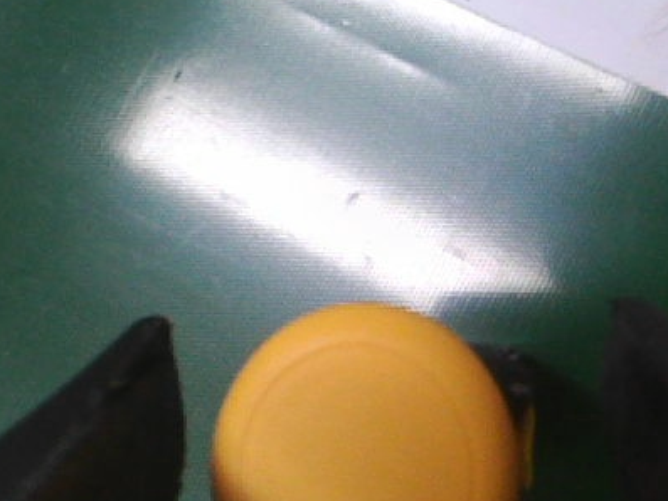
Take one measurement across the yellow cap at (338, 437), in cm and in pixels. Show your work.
True size ≈ 3.5 cm
Edges: (216, 437), (517, 437)
Size in pixels = 517 − 216 = 301 px
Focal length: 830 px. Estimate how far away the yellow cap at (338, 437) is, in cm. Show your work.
Depth = focal length × true size ÷ size in pixels = 830 × 3.5 ÷ 301 = 9.7 cm
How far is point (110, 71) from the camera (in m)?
0.202
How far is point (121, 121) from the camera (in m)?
0.198
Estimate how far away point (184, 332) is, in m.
0.184
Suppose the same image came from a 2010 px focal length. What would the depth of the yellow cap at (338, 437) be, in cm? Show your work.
Depth = focal length × true size ÷ size in pixels = 2010 × 3.5 ÷ 301 = 23.4 cm
